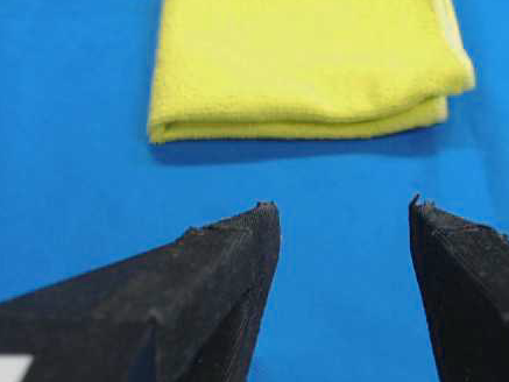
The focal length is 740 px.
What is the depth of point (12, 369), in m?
0.085
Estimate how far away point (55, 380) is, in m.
0.085
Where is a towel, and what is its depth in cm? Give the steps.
Pixel: (306, 28)
Opposite edges: (160, 30), (458, 30)
Size in pixels = 458 - 160 = 298 px
Physical size ~ 15.2 cm
Distance = focal length * physical size / size in pixels = 740 * 15.2 / 298 = 37.7 cm
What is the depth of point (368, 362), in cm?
30.2
